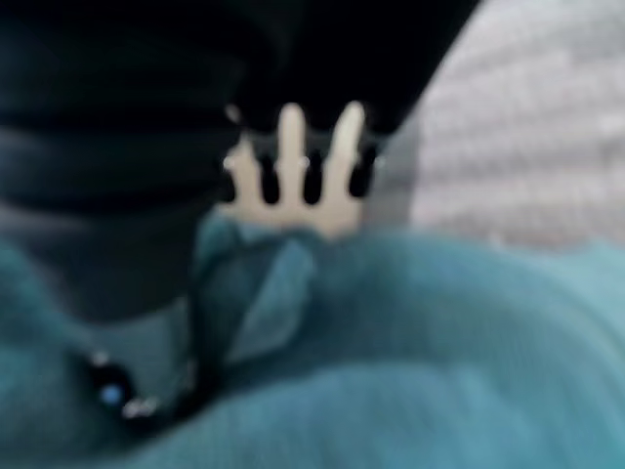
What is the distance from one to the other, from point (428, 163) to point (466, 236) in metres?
0.146

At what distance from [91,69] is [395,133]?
84 mm

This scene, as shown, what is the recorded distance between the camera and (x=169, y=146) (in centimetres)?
6.5

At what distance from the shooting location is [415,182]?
1.655 ft

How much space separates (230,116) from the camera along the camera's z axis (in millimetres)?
78

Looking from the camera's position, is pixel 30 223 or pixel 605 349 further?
pixel 605 349

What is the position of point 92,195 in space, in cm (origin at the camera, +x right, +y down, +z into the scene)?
(-4.3, -1.1, 6.4)

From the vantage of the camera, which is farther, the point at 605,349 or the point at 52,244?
the point at 605,349

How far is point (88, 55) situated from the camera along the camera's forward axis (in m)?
0.048

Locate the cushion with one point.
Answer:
[264,294]

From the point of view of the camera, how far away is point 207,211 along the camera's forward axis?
0.107 meters

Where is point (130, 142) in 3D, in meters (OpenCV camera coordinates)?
(-0.033, -0.021, 0.061)

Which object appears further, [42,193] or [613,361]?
[613,361]

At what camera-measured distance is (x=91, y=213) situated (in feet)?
0.217

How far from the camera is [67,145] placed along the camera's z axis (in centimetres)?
5.7

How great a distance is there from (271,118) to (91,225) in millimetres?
63

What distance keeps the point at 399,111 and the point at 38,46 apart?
0.083m

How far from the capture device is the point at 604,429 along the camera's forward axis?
9.6 cm
